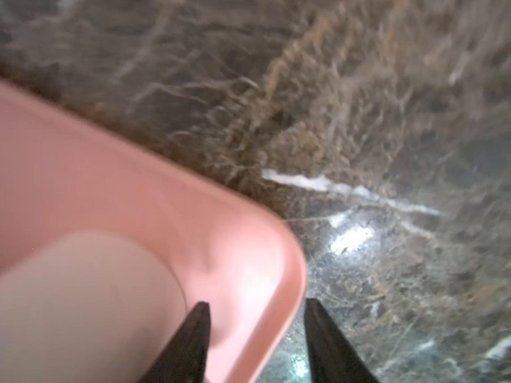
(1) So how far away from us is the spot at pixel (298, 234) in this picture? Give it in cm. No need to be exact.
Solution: about 10 centimetres
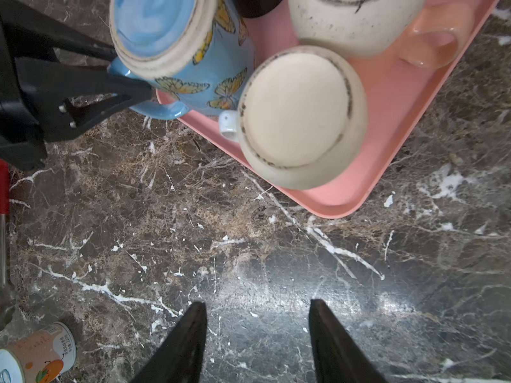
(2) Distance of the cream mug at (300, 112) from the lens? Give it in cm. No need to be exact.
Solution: about 12 centimetres
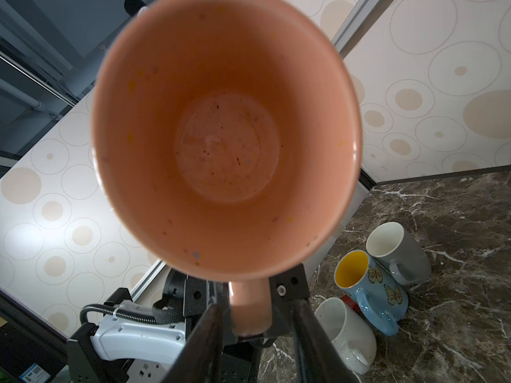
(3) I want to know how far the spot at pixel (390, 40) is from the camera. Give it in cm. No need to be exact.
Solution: about 43 centimetres
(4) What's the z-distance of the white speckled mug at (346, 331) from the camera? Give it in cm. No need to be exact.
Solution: about 38 centimetres
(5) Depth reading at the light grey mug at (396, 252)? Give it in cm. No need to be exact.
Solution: about 39 centimetres
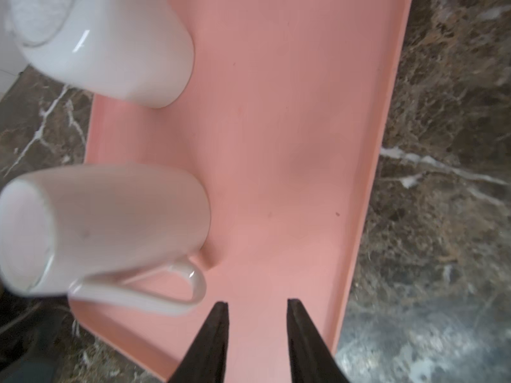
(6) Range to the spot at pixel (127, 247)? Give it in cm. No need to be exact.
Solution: about 12 centimetres
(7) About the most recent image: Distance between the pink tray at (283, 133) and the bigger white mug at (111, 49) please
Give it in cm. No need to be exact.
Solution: about 12 centimetres
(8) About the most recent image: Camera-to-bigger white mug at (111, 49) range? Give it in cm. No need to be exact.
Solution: about 13 centimetres
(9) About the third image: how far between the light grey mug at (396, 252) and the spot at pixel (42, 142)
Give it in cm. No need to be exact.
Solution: about 99 centimetres
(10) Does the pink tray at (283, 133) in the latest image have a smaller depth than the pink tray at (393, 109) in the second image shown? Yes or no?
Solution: yes
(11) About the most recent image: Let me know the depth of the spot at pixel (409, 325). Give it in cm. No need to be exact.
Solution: about 13 centimetres
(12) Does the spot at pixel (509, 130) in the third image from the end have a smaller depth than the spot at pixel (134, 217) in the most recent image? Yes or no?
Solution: no
